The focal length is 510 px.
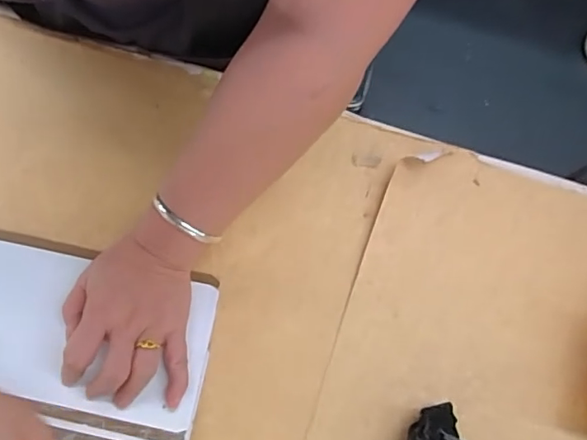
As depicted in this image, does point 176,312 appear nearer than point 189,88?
Yes

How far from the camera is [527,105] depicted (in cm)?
152.5

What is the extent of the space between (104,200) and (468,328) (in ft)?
1.069

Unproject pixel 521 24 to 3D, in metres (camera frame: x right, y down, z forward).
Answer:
(0.590, -0.505, 1.591)

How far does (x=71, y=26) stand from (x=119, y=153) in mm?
121

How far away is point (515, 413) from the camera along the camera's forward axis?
1.378ft

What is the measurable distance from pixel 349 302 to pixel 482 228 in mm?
132

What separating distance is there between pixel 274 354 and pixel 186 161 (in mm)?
169

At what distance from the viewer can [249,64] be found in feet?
1.071

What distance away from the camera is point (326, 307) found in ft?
1.418

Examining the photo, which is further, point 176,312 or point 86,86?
point 86,86

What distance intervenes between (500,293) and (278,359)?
0.635 feet

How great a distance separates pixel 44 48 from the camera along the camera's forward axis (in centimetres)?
47.3

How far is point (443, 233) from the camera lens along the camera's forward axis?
462 mm

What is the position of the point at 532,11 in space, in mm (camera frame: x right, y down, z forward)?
(617, -537, 1595)

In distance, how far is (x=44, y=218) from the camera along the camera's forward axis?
420mm

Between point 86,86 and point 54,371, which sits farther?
point 86,86

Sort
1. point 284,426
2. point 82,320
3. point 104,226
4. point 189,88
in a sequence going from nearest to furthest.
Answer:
point 82,320, point 284,426, point 104,226, point 189,88

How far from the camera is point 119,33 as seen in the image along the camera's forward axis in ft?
1.499

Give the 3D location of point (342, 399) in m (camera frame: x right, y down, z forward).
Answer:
(0.039, 0.145, 0.408)

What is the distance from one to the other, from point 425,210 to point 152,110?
0.255 meters

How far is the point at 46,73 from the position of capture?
46.5 centimetres

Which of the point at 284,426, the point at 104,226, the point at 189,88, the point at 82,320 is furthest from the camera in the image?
the point at 189,88
